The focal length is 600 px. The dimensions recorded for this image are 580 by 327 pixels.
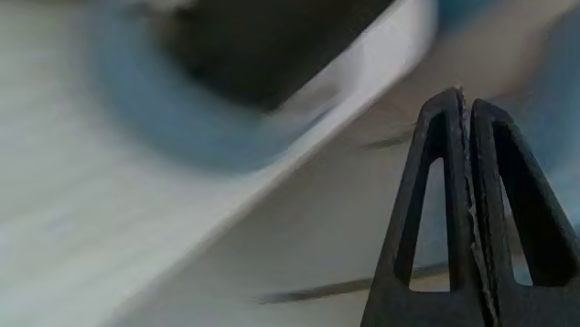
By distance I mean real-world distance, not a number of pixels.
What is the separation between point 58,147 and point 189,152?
55 millimetres

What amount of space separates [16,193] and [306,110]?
0.128 m

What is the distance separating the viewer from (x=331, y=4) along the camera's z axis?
0.222m

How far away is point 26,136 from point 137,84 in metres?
0.050

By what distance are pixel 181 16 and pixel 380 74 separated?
7.52 inches

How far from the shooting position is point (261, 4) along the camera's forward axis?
0.235 m

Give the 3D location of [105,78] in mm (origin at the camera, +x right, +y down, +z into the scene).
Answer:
(-83, -40, 294)

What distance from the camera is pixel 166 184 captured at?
0.295 meters

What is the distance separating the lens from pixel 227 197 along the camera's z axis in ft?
1.007

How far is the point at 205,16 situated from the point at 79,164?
0.085 meters

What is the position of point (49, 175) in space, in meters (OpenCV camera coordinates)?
(-0.098, 0.004, 0.273)

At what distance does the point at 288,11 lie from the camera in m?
0.231

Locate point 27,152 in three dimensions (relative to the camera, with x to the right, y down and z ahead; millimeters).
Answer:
(-107, -5, 274)

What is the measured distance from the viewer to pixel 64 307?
0.249 metres

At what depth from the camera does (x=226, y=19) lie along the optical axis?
0.252 m

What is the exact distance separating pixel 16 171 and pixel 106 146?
0.038 m

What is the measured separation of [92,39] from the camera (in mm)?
297

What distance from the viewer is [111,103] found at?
0.979 feet
